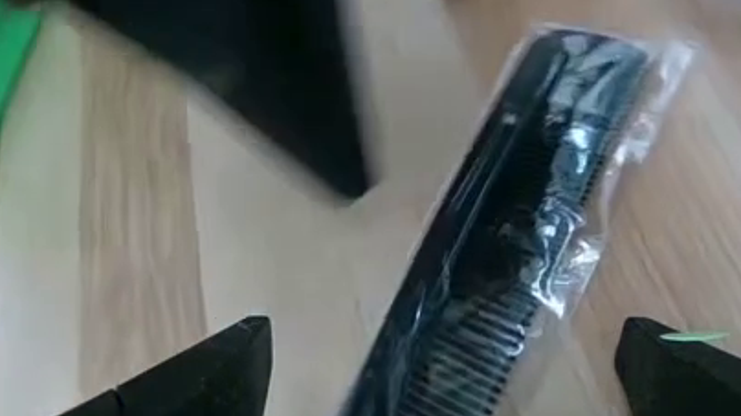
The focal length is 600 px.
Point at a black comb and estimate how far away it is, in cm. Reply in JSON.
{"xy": [475, 286], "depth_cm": 11.6}
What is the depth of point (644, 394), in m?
0.099
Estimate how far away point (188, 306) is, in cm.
14.6
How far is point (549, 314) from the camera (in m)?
0.108
